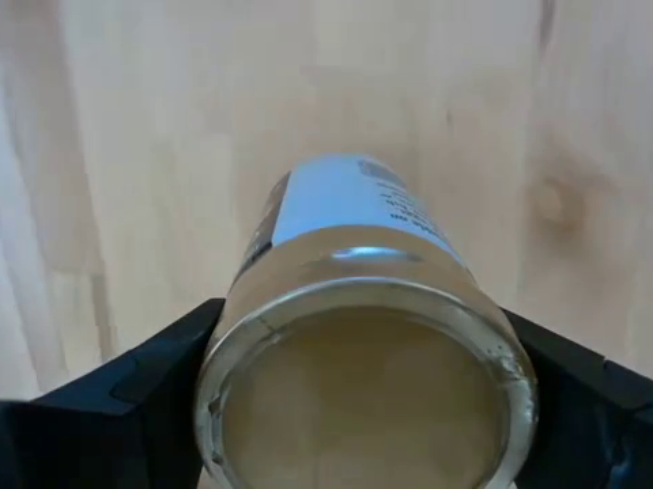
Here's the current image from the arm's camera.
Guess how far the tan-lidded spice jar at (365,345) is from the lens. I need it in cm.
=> 7 cm
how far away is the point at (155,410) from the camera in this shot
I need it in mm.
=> 68 mm
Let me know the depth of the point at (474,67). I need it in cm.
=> 19 cm
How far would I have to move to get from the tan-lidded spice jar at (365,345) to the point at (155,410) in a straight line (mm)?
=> 35 mm
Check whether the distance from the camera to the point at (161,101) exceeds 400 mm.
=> nope
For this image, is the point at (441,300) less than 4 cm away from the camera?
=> nope
